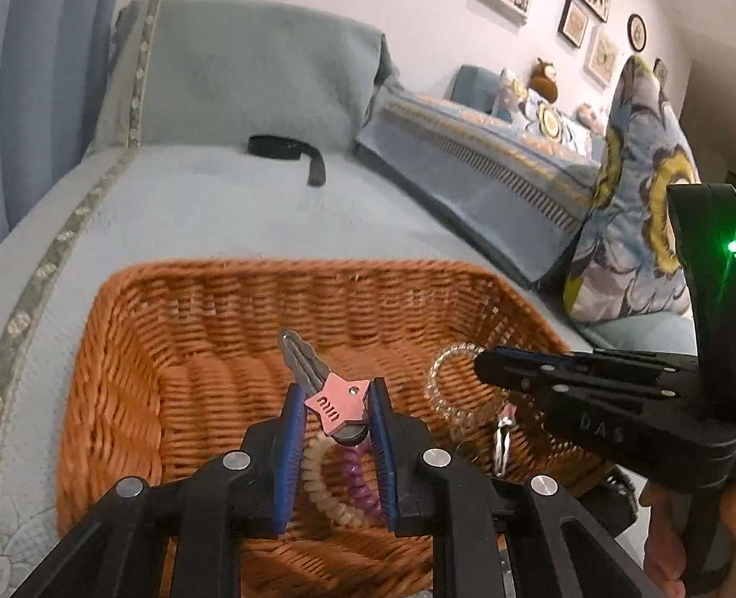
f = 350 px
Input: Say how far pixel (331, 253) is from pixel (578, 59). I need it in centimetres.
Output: Just about 196 centimetres.
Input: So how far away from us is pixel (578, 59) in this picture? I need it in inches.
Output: 52 inches.
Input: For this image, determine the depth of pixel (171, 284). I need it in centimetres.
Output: Roughly 19 centimetres.
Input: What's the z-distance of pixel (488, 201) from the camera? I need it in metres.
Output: 0.59 metres, roughly.
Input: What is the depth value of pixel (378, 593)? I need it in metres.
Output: Close to 0.08 metres.
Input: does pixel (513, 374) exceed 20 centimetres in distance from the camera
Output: no
